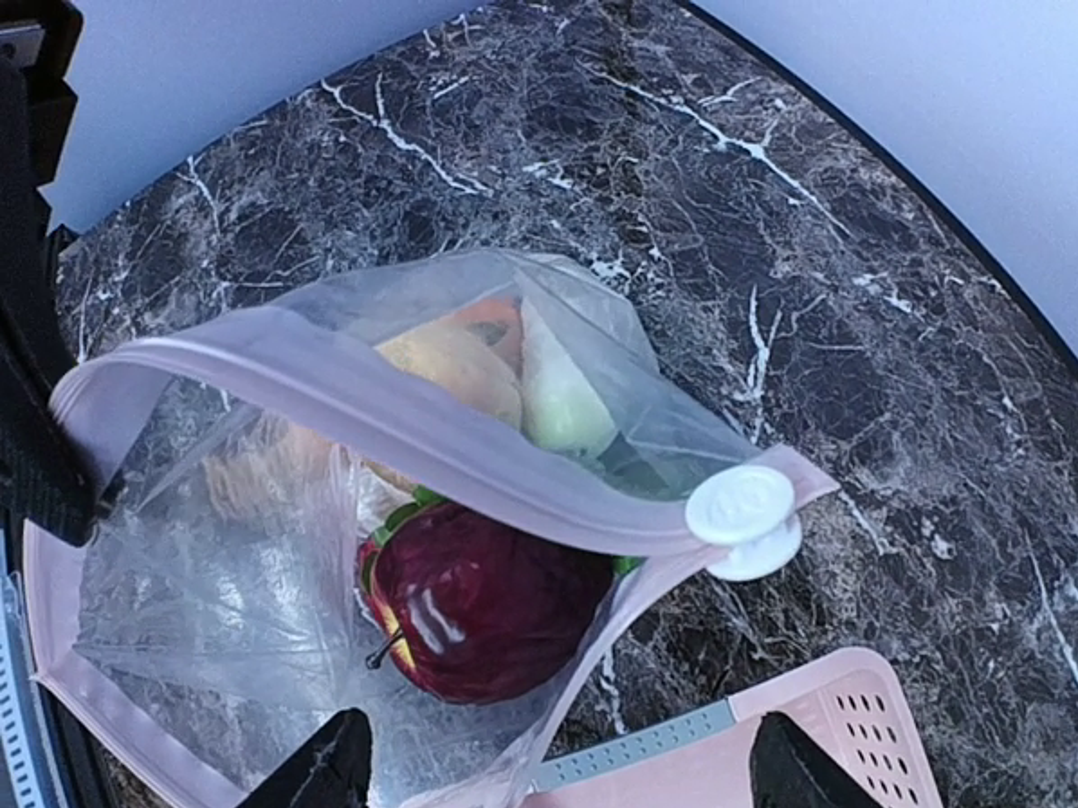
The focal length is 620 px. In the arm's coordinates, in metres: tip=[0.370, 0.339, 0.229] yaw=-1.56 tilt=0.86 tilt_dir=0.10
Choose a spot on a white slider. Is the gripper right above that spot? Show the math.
White slider: at (743, 509)
Going straight down, the gripper lands at: (610, 707)
Gap right in the image ≈ 0.028 m
Gap up in the image ≈ 0.035 m
Image right, in the arm's axes = (cos(yaw), sin(yaw)) = (cos(-1.56), sin(-1.56)) = (0.011, -1.000)
Image up, in the arm's axes = (-sin(yaw), cos(yaw)) = (1.000, 0.011)
Move = gap right × image right + gap up × image up = 0.028 × (0.011, -1.000) + 0.035 × (1.000, 0.011) = (0.035, -0.028) m
New position = tip + move = (0.370, 0.339) + (0.035, -0.028) = (0.405, 0.311) m
Length of the move = √(0.035² + (-0.028)²) = 0.045 m
Lined up (within 0.02 m)? 0.045 ≥ 0.02, so no
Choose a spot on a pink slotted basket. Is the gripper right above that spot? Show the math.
Pink slotted basket: at (662, 798)
Going straight down, the gripper lands at: (610, 707)
Gap right in the image ≈ 0.025 m
Gap up in the image ≈ -0.047 m
Image right, in the arm's axes = (cos(yaw), sin(yaw)) = (cos(-1.56), sin(-1.56)) = (0.011, -1.000)
Image up, in the arm's axes = (-sin(yaw), cos(yaw)) = (1.000, 0.011)
Move = gap right × image right + gap up × image up = 0.025 × (0.011, -1.000) + (-0.047) × (1.000, 0.011) = (-0.047, -0.026) m
New position = tip + move = (0.370, 0.339) + (-0.047, -0.026) = (0.323, 0.313) m
Length of the move = √((-0.047)² + (-0.026)²) = 0.054 m
Lined up (within 0.02 m)? 0.054 ≥ 0.02, so no
